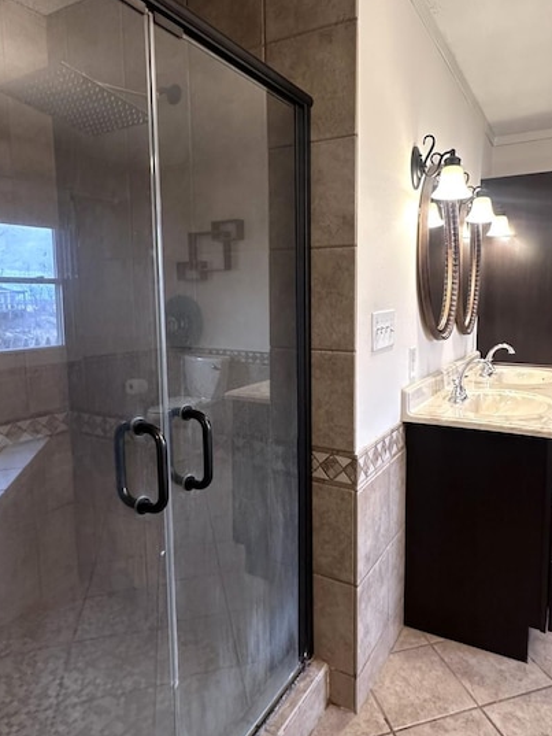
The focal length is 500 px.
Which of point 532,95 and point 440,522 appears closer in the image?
point 440,522

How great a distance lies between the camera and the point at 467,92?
2.59 meters

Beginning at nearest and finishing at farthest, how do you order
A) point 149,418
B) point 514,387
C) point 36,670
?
point 149,418 < point 36,670 < point 514,387

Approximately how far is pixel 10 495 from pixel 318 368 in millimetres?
1229

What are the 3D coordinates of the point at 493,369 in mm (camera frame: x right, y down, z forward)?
(1238, 2, 2760)

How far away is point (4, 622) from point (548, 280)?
304cm

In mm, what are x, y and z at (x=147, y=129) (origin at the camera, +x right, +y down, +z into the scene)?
(-332, -626, 1314)

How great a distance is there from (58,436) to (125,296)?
2.27 feet

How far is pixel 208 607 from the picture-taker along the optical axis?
144 centimetres

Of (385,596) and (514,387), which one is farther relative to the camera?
(514,387)

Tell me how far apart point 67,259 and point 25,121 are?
51 centimetres

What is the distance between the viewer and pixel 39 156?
1714mm

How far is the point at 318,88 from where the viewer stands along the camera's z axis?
141 cm

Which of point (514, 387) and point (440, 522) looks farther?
point (514, 387)

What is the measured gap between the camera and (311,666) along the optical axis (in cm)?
162

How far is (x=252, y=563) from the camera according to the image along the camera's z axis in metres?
1.52

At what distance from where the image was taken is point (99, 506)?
1.78 meters

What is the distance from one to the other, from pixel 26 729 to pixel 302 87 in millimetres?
2015

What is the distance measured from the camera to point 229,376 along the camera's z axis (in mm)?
1455

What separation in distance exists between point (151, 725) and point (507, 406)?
1797 millimetres

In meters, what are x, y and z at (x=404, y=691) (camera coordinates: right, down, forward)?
(0.43, 1.07, 1.68)

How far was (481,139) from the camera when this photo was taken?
2986 mm

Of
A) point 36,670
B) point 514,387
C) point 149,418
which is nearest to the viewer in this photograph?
point 149,418
